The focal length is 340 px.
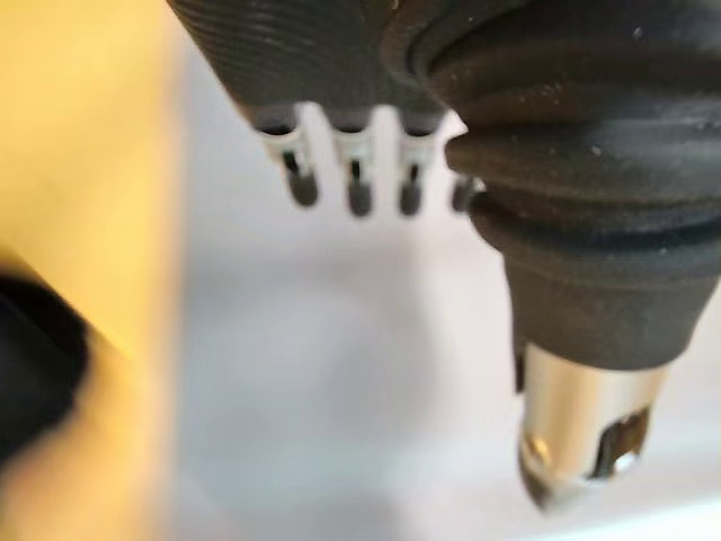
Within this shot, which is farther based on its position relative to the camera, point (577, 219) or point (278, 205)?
point (278, 205)

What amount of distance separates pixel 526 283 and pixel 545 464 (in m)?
0.07

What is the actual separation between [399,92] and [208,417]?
1.851 feet

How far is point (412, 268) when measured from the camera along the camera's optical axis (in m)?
0.58

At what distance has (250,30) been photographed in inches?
3.08

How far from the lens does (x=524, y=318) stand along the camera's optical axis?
0.237 feet

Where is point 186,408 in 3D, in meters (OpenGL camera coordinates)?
(-0.285, -0.197, -0.524)

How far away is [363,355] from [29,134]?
1.497 ft

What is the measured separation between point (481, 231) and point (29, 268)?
22.5 centimetres

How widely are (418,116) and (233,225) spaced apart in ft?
1.79

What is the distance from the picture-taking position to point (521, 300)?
73 mm

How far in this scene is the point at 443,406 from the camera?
1.763 feet

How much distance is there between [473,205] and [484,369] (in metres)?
0.52

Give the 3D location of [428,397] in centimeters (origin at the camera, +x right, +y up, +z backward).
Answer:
(9.3, -18.5, -53.9)

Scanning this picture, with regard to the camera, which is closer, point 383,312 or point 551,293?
point 551,293

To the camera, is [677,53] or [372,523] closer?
[677,53]

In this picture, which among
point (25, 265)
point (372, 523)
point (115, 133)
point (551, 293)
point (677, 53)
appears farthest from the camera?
point (372, 523)

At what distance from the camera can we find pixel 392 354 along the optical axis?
1.801 ft

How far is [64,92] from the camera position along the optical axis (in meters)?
0.19

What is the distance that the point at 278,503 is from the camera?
502mm

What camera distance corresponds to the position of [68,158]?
19.2cm

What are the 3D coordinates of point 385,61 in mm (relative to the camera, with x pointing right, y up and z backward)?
(3, 46, -72)

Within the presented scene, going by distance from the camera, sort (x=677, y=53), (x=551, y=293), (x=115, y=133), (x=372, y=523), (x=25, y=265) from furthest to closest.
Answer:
(x=372, y=523) → (x=115, y=133) → (x=25, y=265) → (x=551, y=293) → (x=677, y=53)
